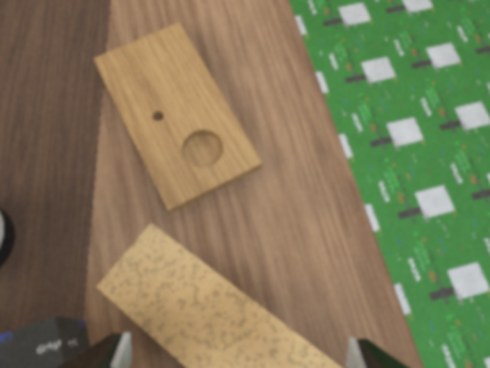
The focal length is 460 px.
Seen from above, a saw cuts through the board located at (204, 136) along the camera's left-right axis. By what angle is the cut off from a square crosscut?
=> 32 deg
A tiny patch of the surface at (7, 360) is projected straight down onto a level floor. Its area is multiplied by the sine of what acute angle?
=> 90 deg
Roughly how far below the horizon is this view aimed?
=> 71 deg
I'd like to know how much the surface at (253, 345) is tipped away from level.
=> 11 deg
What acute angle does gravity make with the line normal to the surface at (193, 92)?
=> 0 deg
